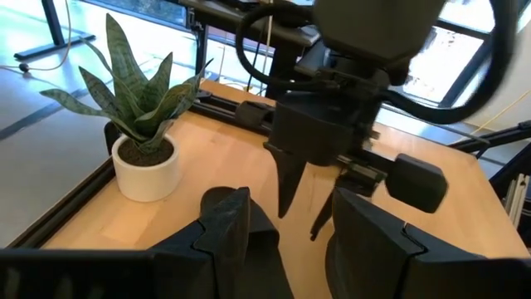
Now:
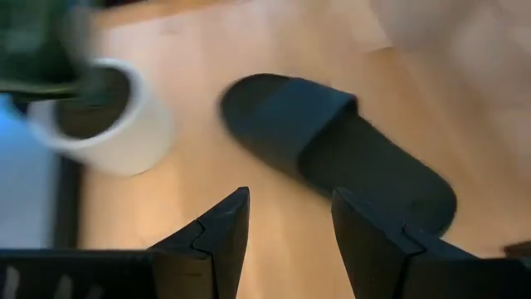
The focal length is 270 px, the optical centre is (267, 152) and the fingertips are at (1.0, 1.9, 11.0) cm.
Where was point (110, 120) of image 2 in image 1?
[145, 163]
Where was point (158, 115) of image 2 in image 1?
[171, 176]
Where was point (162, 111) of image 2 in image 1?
[174, 176]
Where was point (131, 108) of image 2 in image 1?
[161, 164]
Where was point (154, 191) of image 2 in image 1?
[134, 215]
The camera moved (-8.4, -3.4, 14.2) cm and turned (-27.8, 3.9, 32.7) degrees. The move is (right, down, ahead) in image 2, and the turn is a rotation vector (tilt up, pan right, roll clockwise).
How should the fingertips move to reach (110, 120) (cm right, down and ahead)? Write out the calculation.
In image 1: (145, 163)
Lens distortion: small, but there's too little parallax to triangulate reliably
Depth ~ 23.5 cm
Right of the camera = (x - centre x) * depth / focal length = (110 - 267) * 23.5 / 270 = -13.7 cm
Down from the camera = (y - centre y) * depth / focal length = (120 - 152) * 23.5 / 270 = -2.8 cm
Offset = (right, down, depth) - fingertips = (-13.7, -2.8, 23.5) - (1.0, 1.9, 11.0) = (-14.7, -4.7, 12.5) cm
Between the fingers? no
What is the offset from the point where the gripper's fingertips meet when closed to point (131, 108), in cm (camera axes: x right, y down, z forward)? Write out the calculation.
In image 1: (161, 164)
Lens distortion: small
Without the rotation = (161, 164) rotated by (27.8, -3.9, -32.7) degrees = (122, 100)
Shift in x = 122 - 131 = -9 px, too small to triangulate
Depth ~ 23.4 cm
Right of the camera = (x - centre x) * depth / focal length = (131 - 267) * 23.4 / 270 = -11.8 cm
Down from the camera = (y - centre y) * depth / focal length = (108 - 152) * 23.4 / 270 = -3.8 cm
Offset = (right, down, depth) - fingertips = (-11.8, -3.8, 23.4) - (1.0, 1.9, 11.0) = (-12.8, -5.7, 12.4) cm
Between the fingers? no
